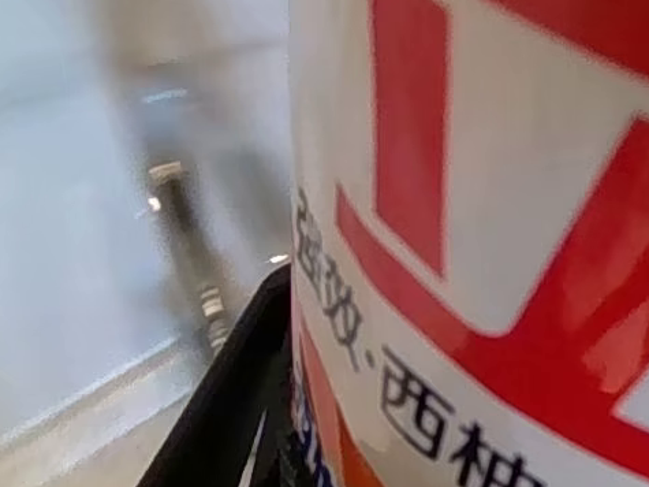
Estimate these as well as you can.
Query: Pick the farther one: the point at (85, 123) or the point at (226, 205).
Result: point at (226, 205)
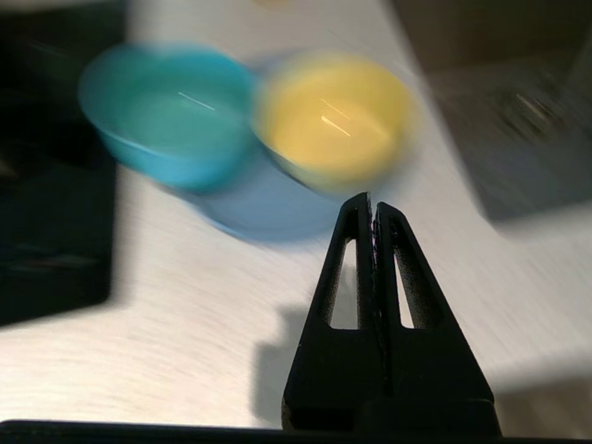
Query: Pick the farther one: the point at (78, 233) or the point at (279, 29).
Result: point at (279, 29)
